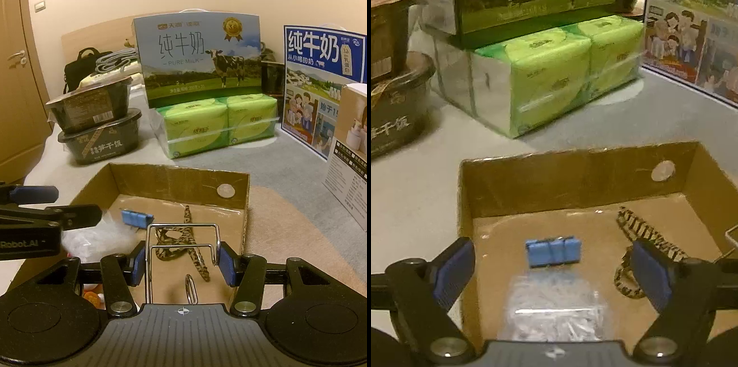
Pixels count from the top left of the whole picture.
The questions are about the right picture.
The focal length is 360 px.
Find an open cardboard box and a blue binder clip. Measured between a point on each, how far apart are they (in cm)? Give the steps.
Open cardboard box: at (579, 160), depth ≈ 29.0 cm
Blue binder clip: at (553, 251), depth ≈ 26.1 cm
Gap in the image plane ≈ 7.1 cm
Depth gap = 29.0 - 26.1 = 2.9 cm
Straight-line distance = √(gap in the image plane² + depth gap²) = √(7.1² + 2.9²) = 7.7 cm
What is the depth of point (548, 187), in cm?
29.8
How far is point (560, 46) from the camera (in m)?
0.398
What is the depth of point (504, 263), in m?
0.268
